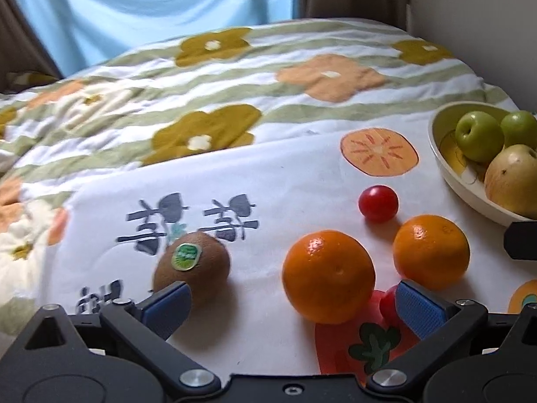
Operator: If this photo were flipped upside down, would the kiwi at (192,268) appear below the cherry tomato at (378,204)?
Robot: no
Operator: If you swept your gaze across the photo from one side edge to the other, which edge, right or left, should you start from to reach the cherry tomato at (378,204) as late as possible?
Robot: left
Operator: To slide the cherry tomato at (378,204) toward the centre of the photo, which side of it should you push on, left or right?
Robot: right
